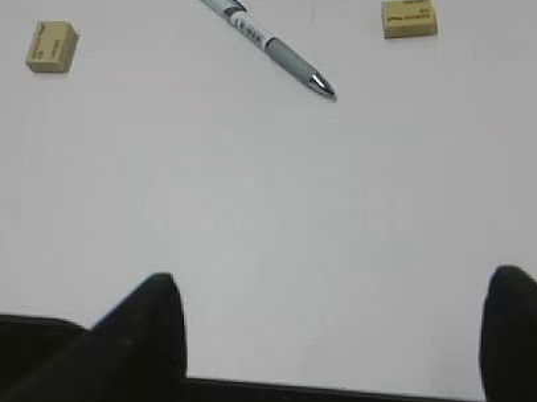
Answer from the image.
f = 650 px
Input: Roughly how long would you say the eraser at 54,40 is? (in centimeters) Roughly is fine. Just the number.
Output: 3
